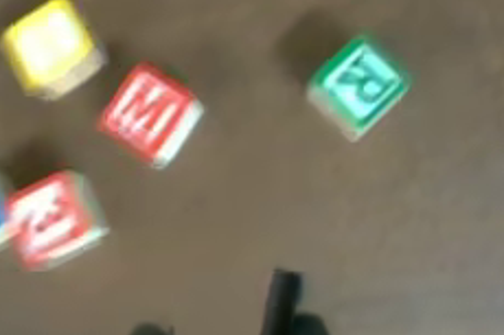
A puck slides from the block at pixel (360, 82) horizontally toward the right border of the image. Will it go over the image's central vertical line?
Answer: no
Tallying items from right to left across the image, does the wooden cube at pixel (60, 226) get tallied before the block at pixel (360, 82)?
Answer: no
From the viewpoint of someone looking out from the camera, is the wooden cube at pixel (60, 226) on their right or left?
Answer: left
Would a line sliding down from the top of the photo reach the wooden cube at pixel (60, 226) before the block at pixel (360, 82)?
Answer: no
